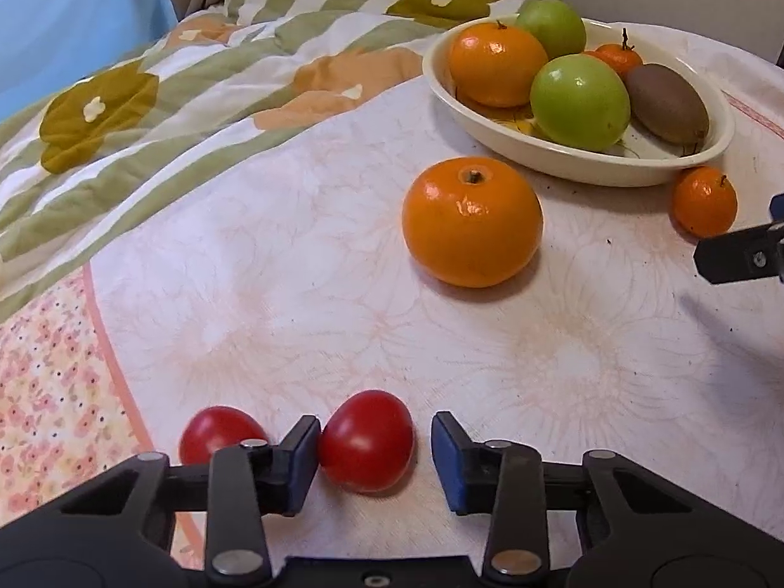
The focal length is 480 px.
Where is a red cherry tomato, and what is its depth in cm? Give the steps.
Pixel: (365, 444)
Opposite edges: (345, 488), (392, 395)
Size in the image = sqrt((392 - 345)^2 + (488 - 395)^2) = 104 px
Physical size: about 3.4 cm
Distance = focal length * physical size / size in the image = 480 * 3.4 / 104 = 15.7 cm
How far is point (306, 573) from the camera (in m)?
0.060
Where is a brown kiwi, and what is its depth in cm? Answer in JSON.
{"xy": [668, 106], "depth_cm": 21.3}
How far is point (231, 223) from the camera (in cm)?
24.0
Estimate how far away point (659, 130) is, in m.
0.223
